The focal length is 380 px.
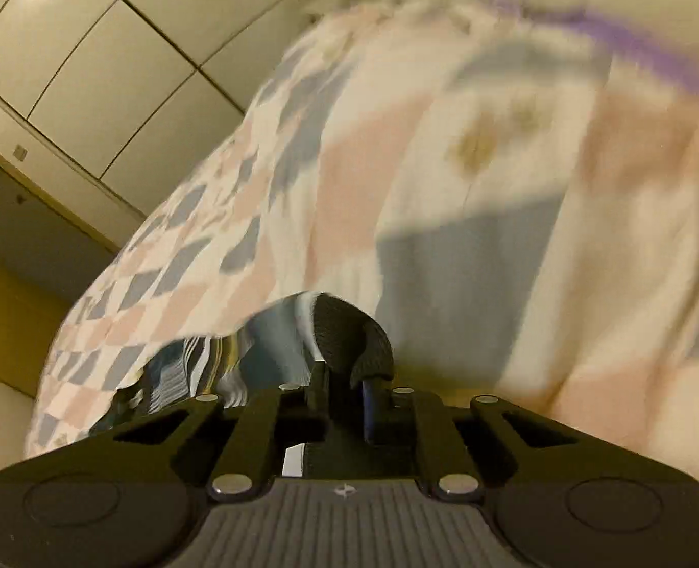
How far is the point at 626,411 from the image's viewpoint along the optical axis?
15.8cm

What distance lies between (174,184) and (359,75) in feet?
6.441

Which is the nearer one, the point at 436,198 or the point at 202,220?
the point at 436,198

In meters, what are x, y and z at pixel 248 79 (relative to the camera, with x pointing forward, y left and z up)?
(1.756, 0.526, 1.065)

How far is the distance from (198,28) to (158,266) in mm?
1410

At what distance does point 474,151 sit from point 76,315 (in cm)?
156.7

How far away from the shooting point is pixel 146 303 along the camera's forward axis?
82.9cm

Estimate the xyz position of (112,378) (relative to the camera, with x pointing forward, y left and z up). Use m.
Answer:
(0.755, 0.553, -0.221)

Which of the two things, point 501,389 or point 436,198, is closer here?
point 501,389

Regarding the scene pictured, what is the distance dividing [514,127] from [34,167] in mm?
2485

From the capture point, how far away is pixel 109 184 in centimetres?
187.4

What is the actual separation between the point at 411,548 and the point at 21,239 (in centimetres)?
428.8

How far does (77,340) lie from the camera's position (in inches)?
42.97

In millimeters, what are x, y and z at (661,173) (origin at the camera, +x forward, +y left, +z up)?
(174, -196, 70)

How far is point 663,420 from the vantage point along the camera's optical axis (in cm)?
14.1

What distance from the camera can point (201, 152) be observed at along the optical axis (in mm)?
1936

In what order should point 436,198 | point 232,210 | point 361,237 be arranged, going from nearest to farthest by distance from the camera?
point 436,198
point 361,237
point 232,210

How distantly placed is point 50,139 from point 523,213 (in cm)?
238.6

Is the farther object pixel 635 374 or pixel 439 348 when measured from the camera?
pixel 439 348

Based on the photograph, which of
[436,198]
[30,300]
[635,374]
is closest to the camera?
[635,374]

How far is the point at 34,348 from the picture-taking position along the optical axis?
1884 millimetres

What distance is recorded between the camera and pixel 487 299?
22.6 centimetres

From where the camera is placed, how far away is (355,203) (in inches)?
12.68
